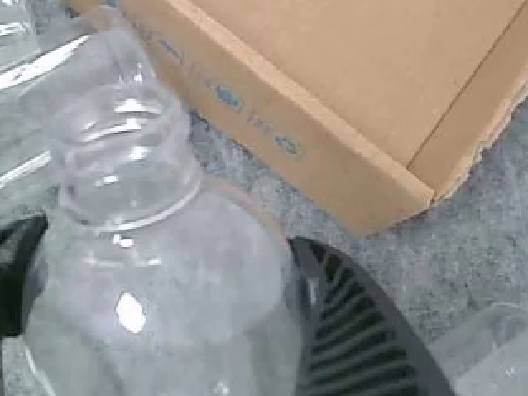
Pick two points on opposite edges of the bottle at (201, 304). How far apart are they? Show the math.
Physical size ≈ 4.4 cm
Edge pixels: (25, 304), (298, 304)
Apparent size = 298 − 25 = 273 px
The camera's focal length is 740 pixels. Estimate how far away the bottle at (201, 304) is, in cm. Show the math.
Depth = focal length × physical size ÷ apparent size = 740 × 4.4 ÷ 273 = 11.9 cm
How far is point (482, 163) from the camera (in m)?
0.258
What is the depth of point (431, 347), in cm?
23.0
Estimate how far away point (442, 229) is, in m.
0.248
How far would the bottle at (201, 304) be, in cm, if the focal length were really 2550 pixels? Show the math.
Depth = focal length × physical size ÷ apparent size = 2550 × 4.4 ÷ 273 = 41.1 cm
